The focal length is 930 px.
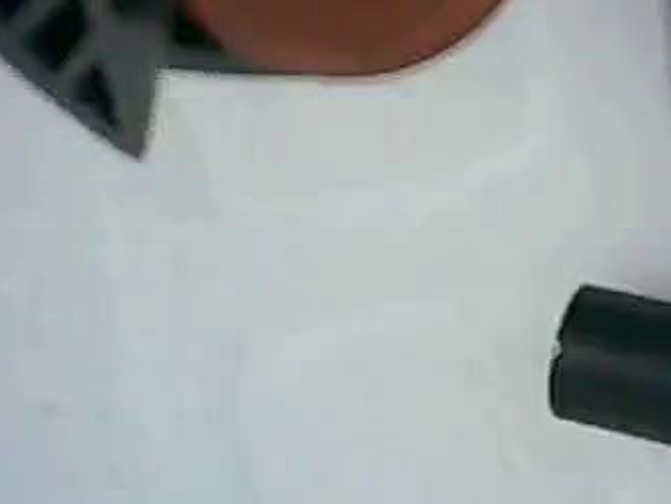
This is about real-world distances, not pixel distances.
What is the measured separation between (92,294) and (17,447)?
0.136 ft

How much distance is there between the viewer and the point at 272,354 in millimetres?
244

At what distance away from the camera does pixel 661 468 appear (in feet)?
0.889

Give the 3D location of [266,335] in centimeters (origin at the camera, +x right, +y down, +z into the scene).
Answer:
(-1.8, 2.2, 24.5)

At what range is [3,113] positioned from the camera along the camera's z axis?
236 millimetres

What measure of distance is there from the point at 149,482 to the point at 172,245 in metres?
0.061

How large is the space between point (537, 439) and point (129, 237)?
0.126 m

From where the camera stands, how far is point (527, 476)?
10.18 inches

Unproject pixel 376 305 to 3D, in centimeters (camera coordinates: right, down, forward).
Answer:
(1.1, 1.5, 25.5)

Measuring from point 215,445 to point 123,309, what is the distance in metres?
0.042

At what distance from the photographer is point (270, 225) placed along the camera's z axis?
250mm

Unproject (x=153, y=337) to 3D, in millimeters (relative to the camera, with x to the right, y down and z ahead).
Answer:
(-47, 22, 237)

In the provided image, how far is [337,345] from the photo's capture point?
0.819ft

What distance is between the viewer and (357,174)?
0.260 meters

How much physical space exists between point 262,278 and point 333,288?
0.065 feet

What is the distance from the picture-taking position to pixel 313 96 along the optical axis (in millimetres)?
260

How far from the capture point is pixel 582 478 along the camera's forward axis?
263 mm

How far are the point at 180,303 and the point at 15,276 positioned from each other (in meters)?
0.041
